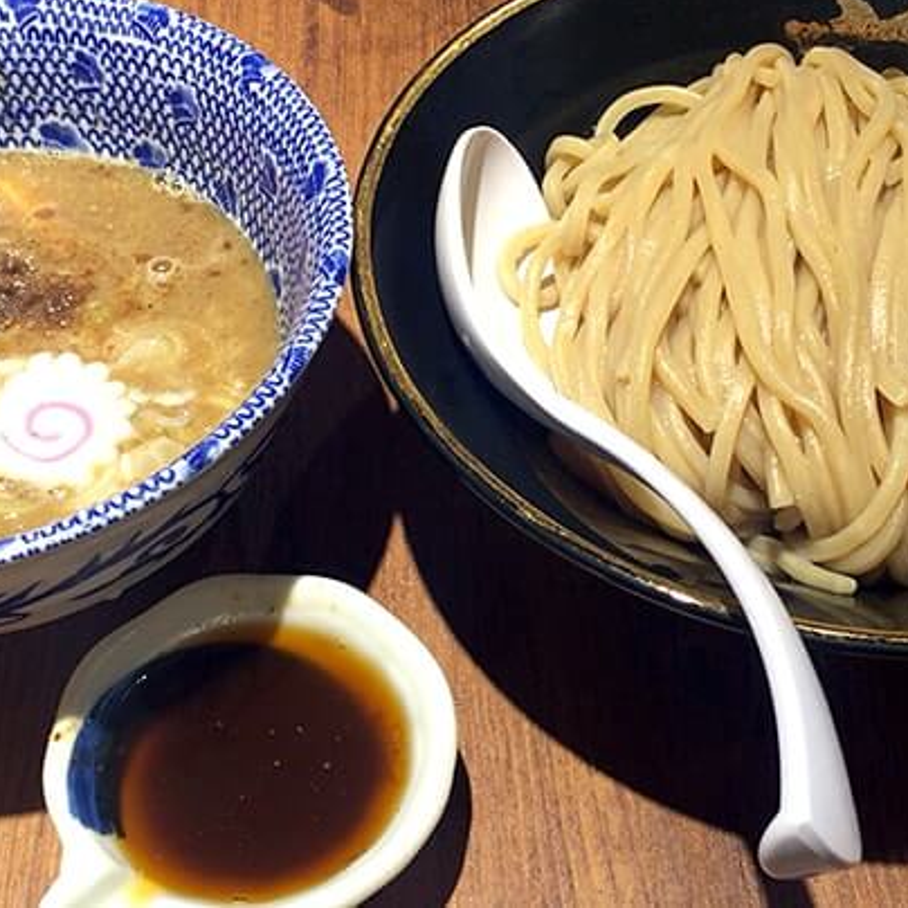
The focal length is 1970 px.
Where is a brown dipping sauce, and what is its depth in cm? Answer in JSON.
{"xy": [259, 765], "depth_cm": 38.8}
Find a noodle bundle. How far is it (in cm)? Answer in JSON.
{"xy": [852, 322], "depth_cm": 42.3}
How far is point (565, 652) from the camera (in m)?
0.42
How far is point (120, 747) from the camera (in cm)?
38.9
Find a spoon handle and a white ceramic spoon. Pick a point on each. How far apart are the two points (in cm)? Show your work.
Spoon handle: at (790, 688), depth ≈ 35.2 cm
White ceramic spoon: at (504, 358), depth ≈ 41.5 cm
Offset in the image plane ≈ 7.8 cm
Depth offset = 41.5 - 35.2 = 6.3 cm
Distance = sqrt(offset in the image plane^2 + depth offset^2) = sqrt(7.8^2 + 6.3^2) = 10.0 cm
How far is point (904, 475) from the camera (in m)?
0.41
